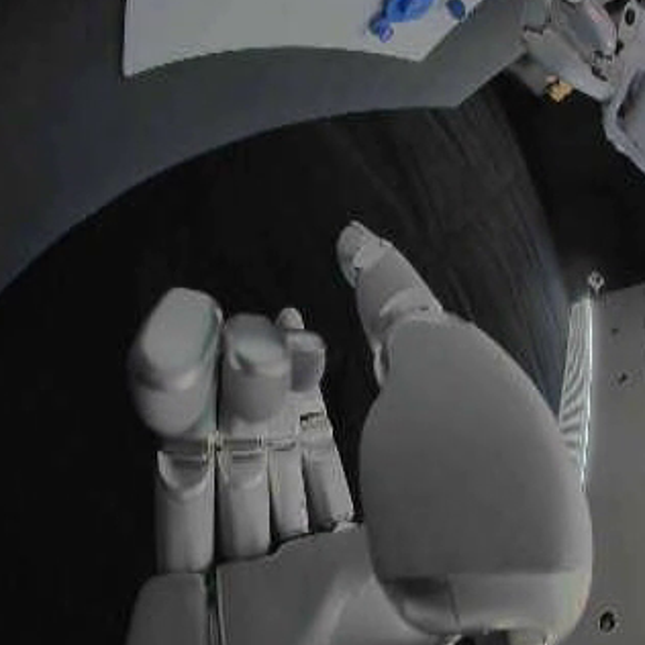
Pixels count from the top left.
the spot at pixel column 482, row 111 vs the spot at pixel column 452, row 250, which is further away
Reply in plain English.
Of the two, the spot at pixel column 482, row 111 and the spot at pixel column 452, row 250, the farther is the spot at pixel column 482, row 111.
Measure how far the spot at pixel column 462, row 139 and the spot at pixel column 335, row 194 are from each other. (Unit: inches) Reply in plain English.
From the spot at pixel column 462, row 139 to the spot at pixel column 335, row 194 it is 43.9 in.
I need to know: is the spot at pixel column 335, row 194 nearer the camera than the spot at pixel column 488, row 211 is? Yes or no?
Yes.
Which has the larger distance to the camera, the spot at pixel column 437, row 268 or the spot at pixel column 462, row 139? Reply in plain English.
Measured from the camera, the farther of the spot at pixel column 437, row 268 and the spot at pixel column 462, row 139 is the spot at pixel column 462, row 139.
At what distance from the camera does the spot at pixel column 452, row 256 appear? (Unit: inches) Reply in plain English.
In this image, the depth of the spot at pixel column 452, row 256 is roughly 44.0 in.
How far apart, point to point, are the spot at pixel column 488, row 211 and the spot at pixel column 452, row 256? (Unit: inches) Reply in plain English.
The Euclidean distance from the spot at pixel column 488, row 211 to the spot at pixel column 452, row 256 measures 23.6 in.
